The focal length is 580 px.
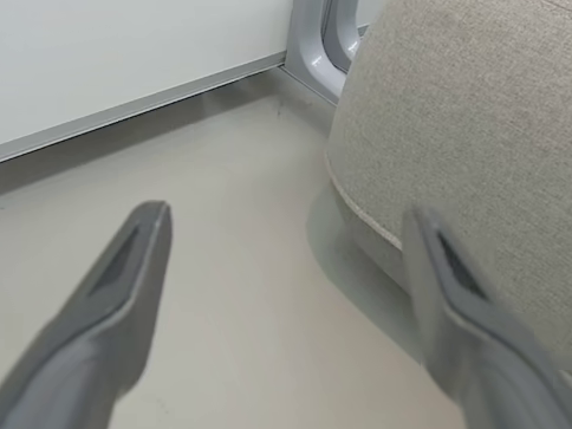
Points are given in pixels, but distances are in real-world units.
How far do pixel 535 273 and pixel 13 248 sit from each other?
0.457 m

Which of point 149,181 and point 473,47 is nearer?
point 473,47

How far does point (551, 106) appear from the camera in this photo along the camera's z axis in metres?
0.341

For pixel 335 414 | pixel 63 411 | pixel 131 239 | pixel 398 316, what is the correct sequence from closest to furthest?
pixel 63 411 → pixel 131 239 → pixel 335 414 → pixel 398 316

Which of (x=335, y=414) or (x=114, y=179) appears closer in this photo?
(x=335, y=414)

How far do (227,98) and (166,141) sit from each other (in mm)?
126

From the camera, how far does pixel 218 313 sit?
0.533 metres

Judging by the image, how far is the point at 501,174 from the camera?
37.3cm

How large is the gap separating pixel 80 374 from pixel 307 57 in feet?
2.251

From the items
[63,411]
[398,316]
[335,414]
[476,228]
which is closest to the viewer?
[63,411]

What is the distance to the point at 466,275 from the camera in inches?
3.59

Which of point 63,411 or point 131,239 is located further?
point 131,239

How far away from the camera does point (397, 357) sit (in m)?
0.531

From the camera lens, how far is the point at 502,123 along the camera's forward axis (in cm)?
36.3

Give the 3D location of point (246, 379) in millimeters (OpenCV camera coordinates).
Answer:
(-33, 140, 492)

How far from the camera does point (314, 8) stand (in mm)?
694

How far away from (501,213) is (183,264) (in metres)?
0.309

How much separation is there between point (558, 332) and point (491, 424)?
0.356m

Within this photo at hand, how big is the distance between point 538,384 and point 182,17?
0.582 m

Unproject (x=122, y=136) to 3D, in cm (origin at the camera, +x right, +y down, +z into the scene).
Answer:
(-19.8, -9.5, 68.8)

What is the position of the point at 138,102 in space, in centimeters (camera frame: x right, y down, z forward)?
(-16.1, -12.3, 62.0)

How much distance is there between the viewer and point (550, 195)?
1.164ft

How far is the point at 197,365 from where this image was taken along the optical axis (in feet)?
1.622
